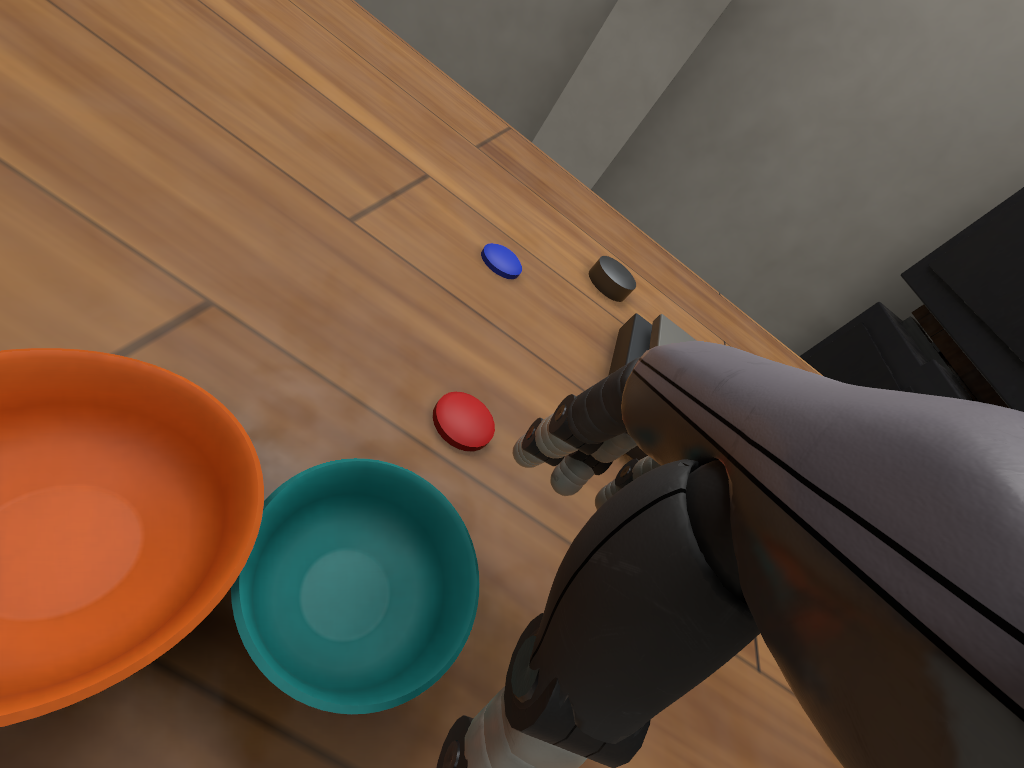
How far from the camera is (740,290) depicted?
8.403ft

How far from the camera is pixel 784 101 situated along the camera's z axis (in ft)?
6.734

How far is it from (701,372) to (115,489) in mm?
193

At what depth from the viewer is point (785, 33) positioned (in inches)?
75.91

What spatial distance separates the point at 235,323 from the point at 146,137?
0.145 m

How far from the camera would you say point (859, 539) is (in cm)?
4.9

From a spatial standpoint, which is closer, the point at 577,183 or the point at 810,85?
the point at 577,183

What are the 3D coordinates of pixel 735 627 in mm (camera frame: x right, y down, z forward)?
(32, 35, 69)

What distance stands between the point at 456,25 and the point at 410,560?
267.9cm

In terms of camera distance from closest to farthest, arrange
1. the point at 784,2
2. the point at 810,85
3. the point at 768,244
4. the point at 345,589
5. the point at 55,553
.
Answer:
the point at 55,553 < the point at 345,589 < the point at 784,2 < the point at 810,85 < the point at 768,244

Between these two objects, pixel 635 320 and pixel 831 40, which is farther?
pixel 831 40

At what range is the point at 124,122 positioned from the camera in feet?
0.925

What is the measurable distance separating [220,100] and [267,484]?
30.0 centimetres

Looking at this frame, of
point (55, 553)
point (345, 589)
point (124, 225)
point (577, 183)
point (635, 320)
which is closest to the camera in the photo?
point (55, 553)

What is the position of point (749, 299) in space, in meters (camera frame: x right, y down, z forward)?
(1.267, -0.451, 2.575)

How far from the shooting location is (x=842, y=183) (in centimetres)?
216.1

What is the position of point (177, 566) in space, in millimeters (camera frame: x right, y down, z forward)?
(-111, 60, 160)

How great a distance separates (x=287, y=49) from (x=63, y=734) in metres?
0.513

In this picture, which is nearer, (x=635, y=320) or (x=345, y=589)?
(x=345, y=589)

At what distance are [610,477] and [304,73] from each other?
0.436 m

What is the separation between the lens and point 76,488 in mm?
163

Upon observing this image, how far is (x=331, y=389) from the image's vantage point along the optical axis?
0.814ft

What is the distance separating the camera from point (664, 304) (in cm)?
55.7
